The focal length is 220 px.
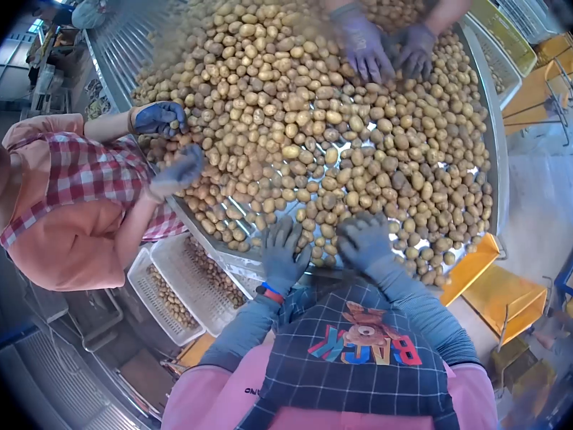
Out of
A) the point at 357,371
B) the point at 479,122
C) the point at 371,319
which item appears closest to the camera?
the point at 357,371

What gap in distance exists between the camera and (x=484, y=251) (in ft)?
1.894

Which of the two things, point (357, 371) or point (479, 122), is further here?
point (479, 122)

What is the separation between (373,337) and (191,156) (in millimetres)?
459

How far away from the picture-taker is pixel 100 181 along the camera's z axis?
32.8cm

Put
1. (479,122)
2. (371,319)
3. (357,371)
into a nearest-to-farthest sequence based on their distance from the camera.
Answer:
(357,371) → (371,319) → (479,122)

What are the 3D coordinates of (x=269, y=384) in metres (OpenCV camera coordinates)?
(-0.021, 0.187, 0.191)

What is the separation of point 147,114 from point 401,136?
0.571 metres

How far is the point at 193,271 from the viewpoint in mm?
1145

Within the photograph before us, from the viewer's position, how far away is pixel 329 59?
0.411 meters

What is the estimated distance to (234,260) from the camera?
546mm

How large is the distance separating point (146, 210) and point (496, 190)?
864mm

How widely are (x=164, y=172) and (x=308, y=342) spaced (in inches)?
16.00

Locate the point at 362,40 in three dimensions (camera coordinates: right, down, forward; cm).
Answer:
(14.4, -34.0, 31.1)

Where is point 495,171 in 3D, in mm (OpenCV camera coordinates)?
(548, -109, 374)

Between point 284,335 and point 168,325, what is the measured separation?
1.182 metres

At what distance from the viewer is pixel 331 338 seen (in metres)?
0.248

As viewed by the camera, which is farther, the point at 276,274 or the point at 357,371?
the point at 276,274

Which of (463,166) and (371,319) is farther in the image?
(463,166)

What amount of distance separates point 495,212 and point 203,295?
1.297 metres

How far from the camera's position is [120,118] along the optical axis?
37.1cm

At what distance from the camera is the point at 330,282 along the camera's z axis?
18.31 inches

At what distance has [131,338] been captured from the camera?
5.760 ft
